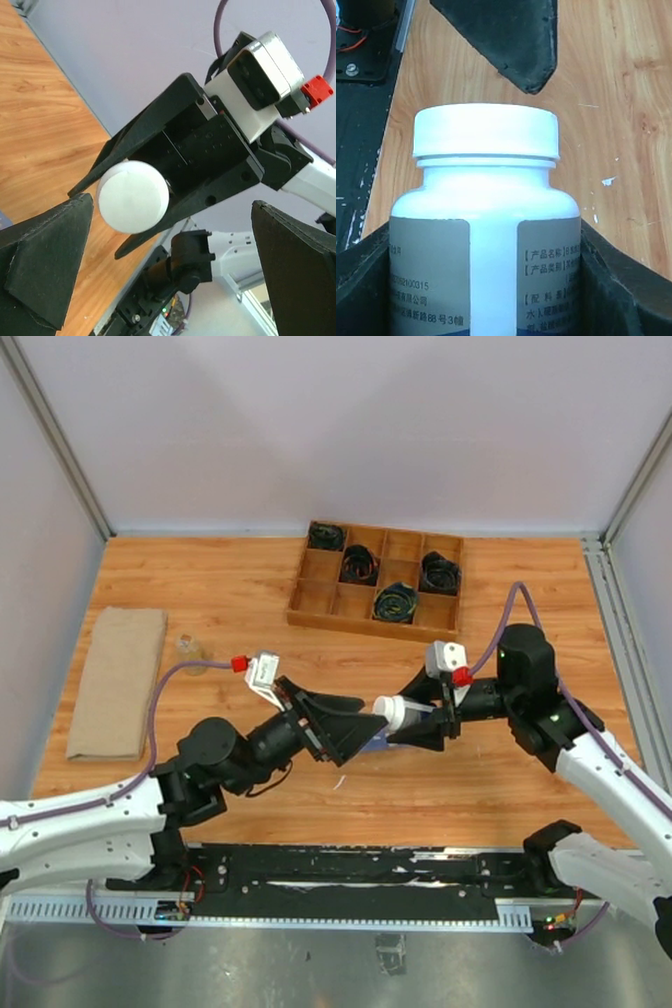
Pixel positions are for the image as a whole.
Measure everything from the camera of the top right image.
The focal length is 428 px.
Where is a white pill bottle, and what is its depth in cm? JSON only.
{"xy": [483, 301], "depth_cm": 8.9}
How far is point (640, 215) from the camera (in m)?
0.395
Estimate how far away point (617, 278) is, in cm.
8.8
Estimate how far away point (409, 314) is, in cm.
9.5
